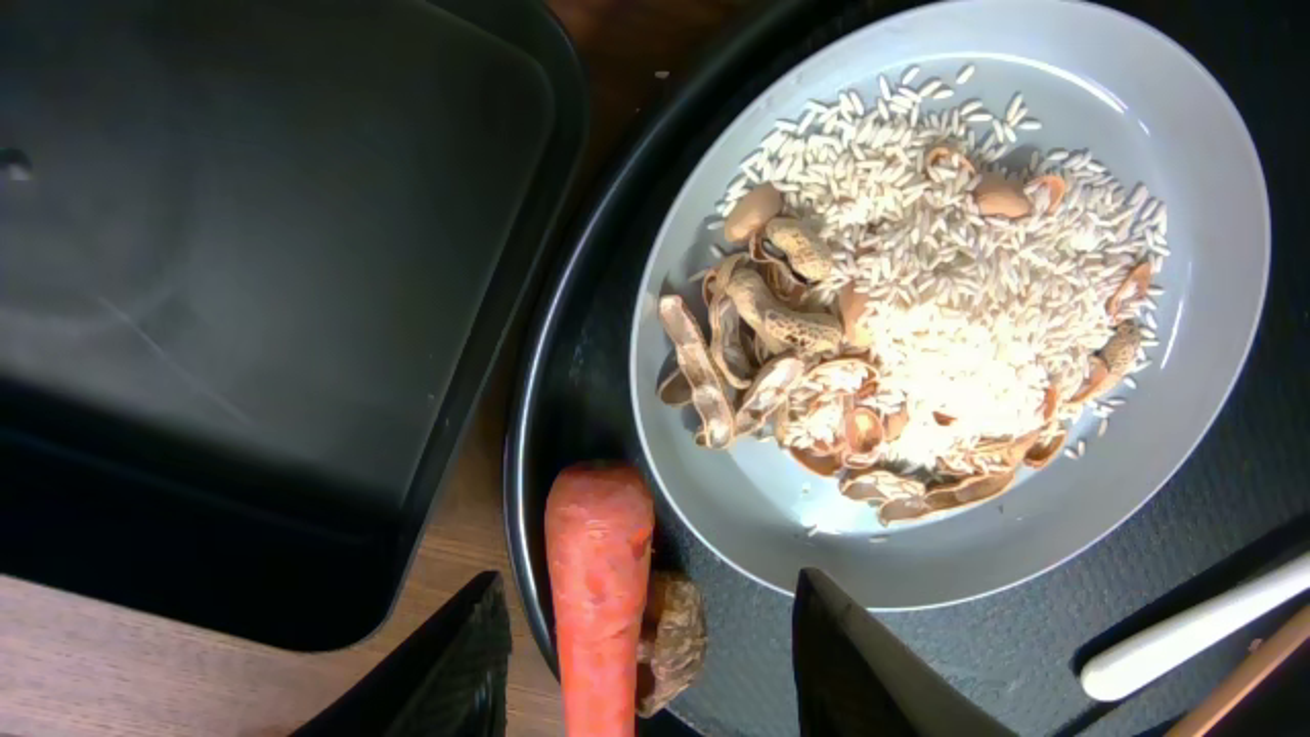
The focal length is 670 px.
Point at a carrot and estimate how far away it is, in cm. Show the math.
Location: (598, 502)
Endpoints: (553, 600), (643, 600)
Apparent size = 643 − 553 = 90 px
Actual size ≈ 2.7 cm
Depth = focal length × actual size ÷ apparent size = 670 × 2.7 ÷ 90 = 20.1 cm
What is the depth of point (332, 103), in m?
0.178
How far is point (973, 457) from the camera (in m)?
0.213
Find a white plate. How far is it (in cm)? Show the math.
Location: (1126, 99)
Endpoints: (706, 544), (1192, 58)
Apparent size = √((1192 − 706)² + (544 − 58)²) = 687 px
Actual size ≈ 18.5 cm
Depth = focal length × actual size ÷ apparent size = 670 × 18.5 ÷ 687 = 18.0 cm
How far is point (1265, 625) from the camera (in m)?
0.264
